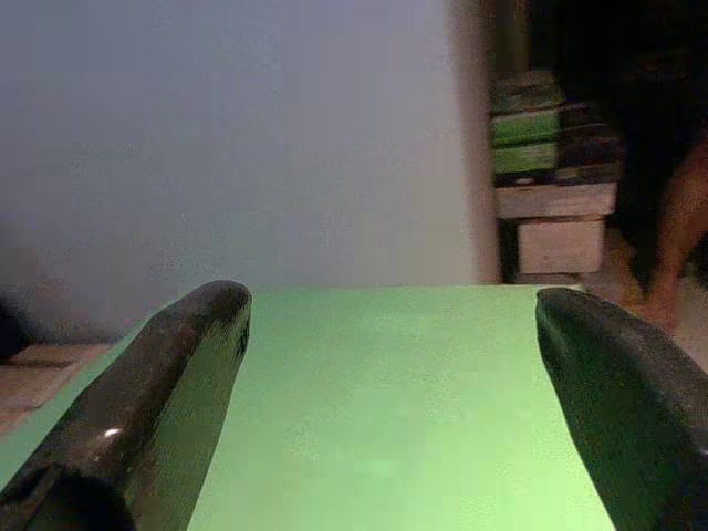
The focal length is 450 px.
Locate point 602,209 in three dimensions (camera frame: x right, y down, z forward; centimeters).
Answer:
(50.6, -12.8, 92.2)

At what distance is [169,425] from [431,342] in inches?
18.61

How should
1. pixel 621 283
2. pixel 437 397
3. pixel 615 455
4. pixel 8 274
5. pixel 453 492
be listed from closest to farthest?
pixel 615 455 < pixel 453 492 < pixel 437 397 < pixel 8 274 < pixel 621 283

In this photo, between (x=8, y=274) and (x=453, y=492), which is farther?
(x=8, y=274)

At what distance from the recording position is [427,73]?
477mm

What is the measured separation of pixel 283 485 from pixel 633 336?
1.203ft

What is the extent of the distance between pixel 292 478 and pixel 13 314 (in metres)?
0.763

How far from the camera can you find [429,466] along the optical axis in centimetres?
37.6

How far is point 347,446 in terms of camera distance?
1.332ft

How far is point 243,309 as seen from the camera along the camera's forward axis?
95 millimetres

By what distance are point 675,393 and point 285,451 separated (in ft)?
1.291

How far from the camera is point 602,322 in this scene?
79mm

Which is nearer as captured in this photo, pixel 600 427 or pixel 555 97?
pixel 600 427

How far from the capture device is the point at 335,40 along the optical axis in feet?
1.576

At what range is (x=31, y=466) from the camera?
0.055 m

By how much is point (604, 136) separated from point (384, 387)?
0.729 metres

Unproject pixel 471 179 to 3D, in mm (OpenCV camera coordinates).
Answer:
(134, -108, 530)

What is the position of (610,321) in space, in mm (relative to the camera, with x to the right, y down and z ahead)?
(44, 9, 78)

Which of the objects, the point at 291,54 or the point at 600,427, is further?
the point at 291,54

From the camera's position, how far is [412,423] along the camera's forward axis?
1.374ft

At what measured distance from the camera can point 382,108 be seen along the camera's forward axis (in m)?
0.508

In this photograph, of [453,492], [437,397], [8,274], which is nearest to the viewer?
[453,492]

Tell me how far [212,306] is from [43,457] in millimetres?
34
